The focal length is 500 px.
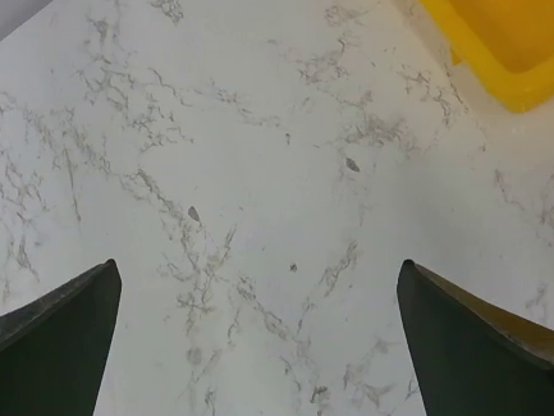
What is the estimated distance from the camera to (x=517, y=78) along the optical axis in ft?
0.822

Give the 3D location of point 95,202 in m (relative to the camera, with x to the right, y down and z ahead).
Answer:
(-0.159, -0.005, 0.433)

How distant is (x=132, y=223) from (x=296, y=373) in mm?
184

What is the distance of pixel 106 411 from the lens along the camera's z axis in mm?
373

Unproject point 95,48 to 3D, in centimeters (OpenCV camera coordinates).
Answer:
(-18.0, -15.8, 48.7)

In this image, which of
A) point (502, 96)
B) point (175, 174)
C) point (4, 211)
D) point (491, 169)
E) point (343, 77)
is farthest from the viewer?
point (4, 211)

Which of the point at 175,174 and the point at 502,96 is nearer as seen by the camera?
the point at 502,96

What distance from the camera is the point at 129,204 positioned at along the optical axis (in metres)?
0.416

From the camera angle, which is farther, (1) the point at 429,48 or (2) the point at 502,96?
(1) the point at 429,48

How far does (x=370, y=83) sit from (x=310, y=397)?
21.4 centimetres

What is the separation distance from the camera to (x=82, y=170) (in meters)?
0.450

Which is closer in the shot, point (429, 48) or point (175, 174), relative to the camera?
point (429, 48)

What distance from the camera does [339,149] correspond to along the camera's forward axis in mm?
350

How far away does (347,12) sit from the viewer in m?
0.375

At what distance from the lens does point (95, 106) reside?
0.464 metres

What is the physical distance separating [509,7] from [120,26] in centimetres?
34.2

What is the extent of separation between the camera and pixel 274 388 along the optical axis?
325 millimetres

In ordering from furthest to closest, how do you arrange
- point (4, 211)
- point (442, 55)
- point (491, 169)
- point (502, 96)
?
point (4, 211) → point (442, 55) → point (491, 169) → point (502, 96)

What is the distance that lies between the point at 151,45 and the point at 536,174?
1.105 ft

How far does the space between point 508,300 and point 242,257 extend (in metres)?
0.173

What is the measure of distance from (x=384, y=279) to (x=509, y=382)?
23.1 cm

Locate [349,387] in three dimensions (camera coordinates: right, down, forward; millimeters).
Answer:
(44, 109, 306)

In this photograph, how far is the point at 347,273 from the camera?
1.064 feet
